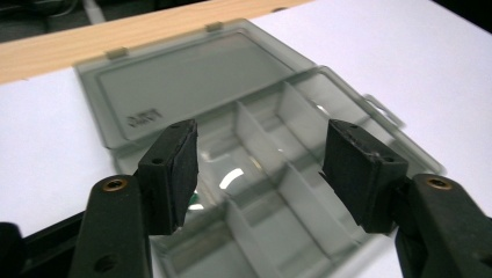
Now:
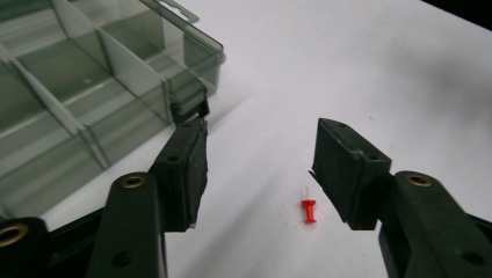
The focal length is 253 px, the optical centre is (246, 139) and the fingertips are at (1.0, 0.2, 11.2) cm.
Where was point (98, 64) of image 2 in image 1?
[307, 149]
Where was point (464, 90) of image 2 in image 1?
out of view
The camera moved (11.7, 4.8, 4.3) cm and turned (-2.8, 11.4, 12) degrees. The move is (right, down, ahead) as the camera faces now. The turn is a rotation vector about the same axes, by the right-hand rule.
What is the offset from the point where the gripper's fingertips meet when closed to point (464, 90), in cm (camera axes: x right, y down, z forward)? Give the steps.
Same point in image 1: out of view, so can't triangulate
Estimated depth ≈ 25.9 cm
Right of the camera ≈ 22.7 cm
Down from the camera ≈ -5.0 cm
Offset = (right, down, depth) - fingertips = (22.7, -5.0, 25.9) - (1.0, 0.2, 11.2) = (21.7, -5.2, 14.7) cm
Between the fingers? no
